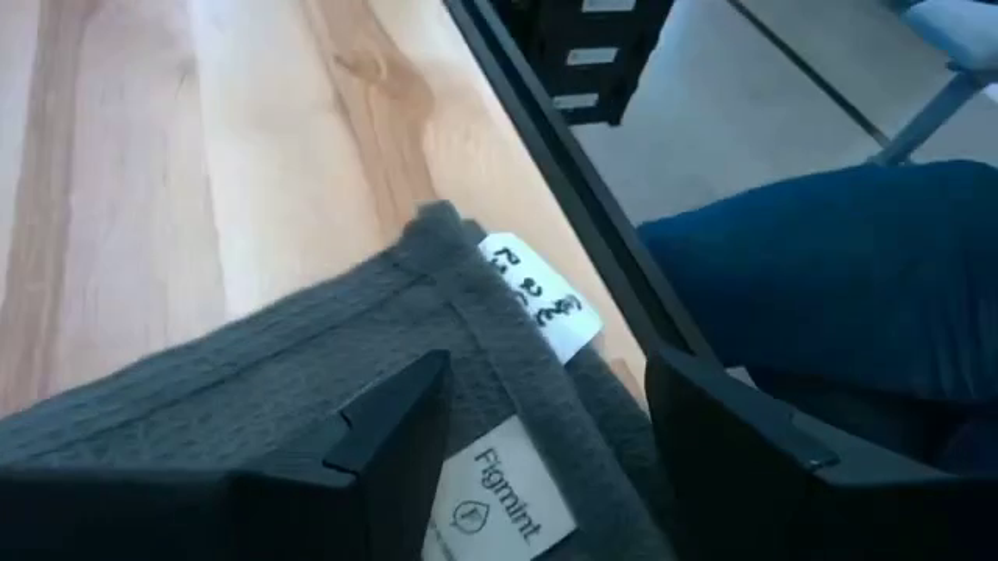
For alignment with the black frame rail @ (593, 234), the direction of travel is right.
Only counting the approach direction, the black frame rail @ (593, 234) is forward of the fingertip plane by 0.041 m.
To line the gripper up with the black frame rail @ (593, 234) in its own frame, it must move 0.021 m up.
